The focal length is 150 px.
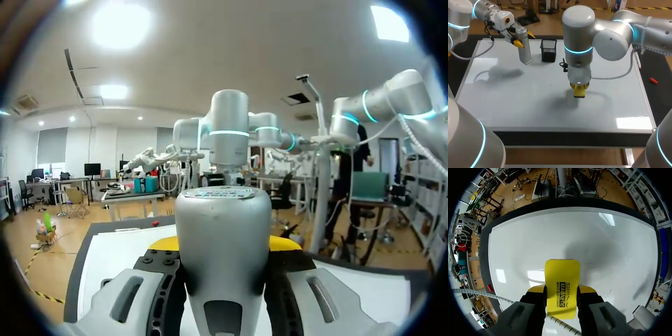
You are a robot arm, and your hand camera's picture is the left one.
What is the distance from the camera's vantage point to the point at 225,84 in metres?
2.565

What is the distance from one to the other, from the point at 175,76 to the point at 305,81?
2354 millimetres

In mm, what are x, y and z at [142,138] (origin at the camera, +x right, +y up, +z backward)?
(-2906, 1189, -4319)

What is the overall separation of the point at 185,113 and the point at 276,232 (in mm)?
3853

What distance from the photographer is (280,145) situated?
2.542ft

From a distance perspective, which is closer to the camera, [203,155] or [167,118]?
[203,155]

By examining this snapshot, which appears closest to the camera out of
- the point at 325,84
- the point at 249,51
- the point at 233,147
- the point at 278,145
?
the point at 233,147

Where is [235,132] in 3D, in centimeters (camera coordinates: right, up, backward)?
(1.8, 9.2, -32.8)

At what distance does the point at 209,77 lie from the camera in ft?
7.523

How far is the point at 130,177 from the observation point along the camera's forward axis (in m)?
4.287

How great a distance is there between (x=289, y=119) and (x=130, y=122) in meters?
5.190

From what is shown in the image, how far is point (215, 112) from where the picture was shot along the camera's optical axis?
0.337 meters

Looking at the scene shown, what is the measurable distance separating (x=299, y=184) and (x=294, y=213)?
64.6 cm

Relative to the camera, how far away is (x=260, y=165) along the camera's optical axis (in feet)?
19.059

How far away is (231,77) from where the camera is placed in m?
2.299

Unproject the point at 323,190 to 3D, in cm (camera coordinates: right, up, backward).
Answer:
(67.7, -11.9, -89.4)

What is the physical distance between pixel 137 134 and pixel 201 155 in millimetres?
3459

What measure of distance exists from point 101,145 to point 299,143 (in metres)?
5.153

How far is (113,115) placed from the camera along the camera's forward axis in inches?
118.91

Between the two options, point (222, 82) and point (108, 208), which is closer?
point (222, 82)

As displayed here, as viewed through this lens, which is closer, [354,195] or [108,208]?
[354,195]

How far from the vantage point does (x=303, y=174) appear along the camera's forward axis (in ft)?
13.251

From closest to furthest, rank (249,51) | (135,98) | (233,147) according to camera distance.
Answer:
(233,147) < (249,51) < (135,98)
